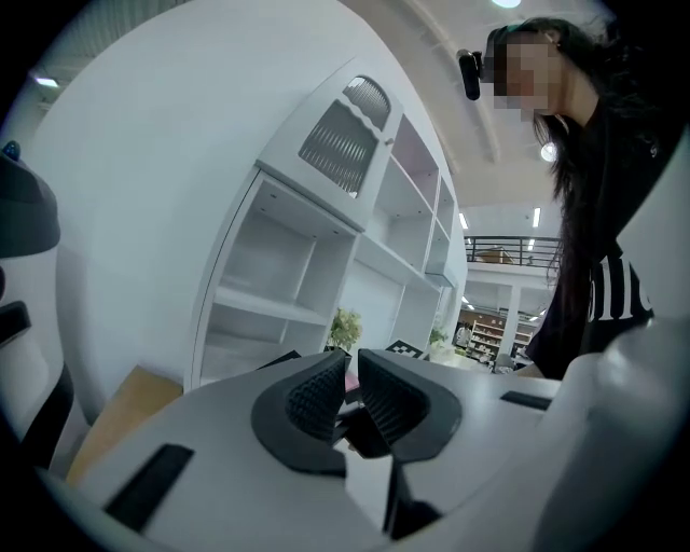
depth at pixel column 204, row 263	0.23 meters
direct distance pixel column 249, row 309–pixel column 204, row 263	0.12 meters
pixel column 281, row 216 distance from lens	0.45 meters
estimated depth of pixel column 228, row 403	0.05 meters
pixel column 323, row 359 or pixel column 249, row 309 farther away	pixel column 249, row 309
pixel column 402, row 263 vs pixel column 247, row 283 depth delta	0.11 meters
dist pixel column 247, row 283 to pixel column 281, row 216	0.24 meters
